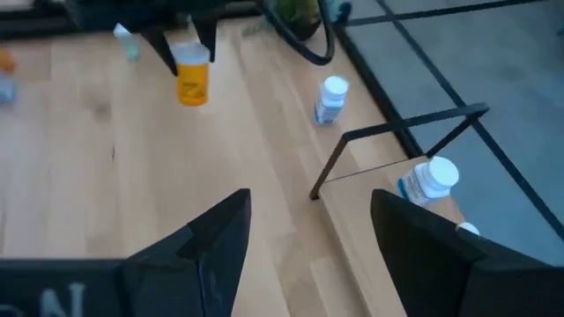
Input: For a loop over y counting down from height-1 in top-left-origin pixel coordinates, which is reached first, the small bottle near (424, 186) or the orange medicine bottle near (190, 53)?
Output: The small bottle.
Input: Would it be wrong to say the gripper is to the right of the orange medicine bottle near (190, 53) in the wrist camera image?
Output: No.
Input: Which way would you flick the small bottle near (424, 186), left or right from the camera's view, to widen its gap to the orange medicine bottle near (190, 53)?
Output: Right.
Input: Scanning this photo from bottom to top, which do you reach first, the small bottle near (424, 186) or the orange medicine bottle near (190, 53)?
Output: The small bottle.
